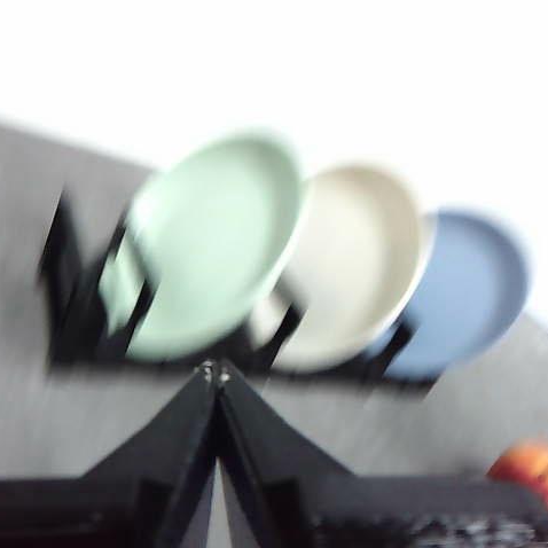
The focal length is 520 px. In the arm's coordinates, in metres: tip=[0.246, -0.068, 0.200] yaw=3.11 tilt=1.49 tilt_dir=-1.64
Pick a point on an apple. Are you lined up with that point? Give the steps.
Apple: pixel (537, 470)
Going straight down, the gripper lands: below the image
Error right in the image ~ 0.323 m
Error up in the image ~ 0.195 m
Image right, in the arm's axes = (cos(yaw), sin(yaw)) = (cos(3.11), sin(3.11)) = (-1.000, 0.032)
Image up, in the arm's axes = (-sin(yaw), cos(yaw)) = (-0.032, -1.000)
Move = error right * image right + error up * image up = 0.323 * (-1.000, 0.032) + 0.195 * (-0.032, -1.000) = (-0.329, -0.185) m
Target = tip + move = (0.246, -0.068) + (-0.329, -0.185) = (-0.083, -0.253) m
Length of the move = sqrt((-0.329)**2 + (-0.185)**2) = 0.377 m
Lined up (within 0.02 m)? 0.377 >= 0.02, so no
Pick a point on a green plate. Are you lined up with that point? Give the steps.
Green plate: pixel (213, 239)
Going straight down, the gripper lands: below the image
Error right in the image ~ 0.029 m
Error up in the image ~ 0.291 m
Image right, in the arm's axes = (cos(yaw), sin(yaw)) = (cos(3.11), sin(3.11)) = (-1.000, 0.032)
Image up, in the arm's axes = (-sin(yaw), cos(yaw)) = (-0.032, -1.000)
Move = error right * image right + error up * image up = 0.029 * (-1.000, 0.032) + 0.291 * (-0.032, -1.000) = (-0.038, -0.290) m
Target = tip + move = (0.246, -0.068) + (-0.038, -0.290) = (0.208, -0.358) m
Length of the move = sqrt((-0.038)**2 + (-0.290)**2) = 0.292 m
Lined up (within 0.02 m)? 0.292 >= 0.02, so no
